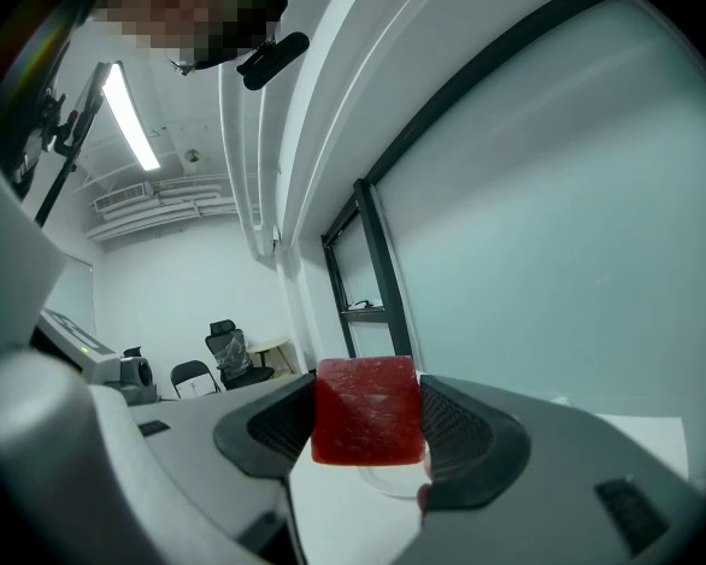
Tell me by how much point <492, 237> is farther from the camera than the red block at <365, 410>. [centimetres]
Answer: 46.7cm
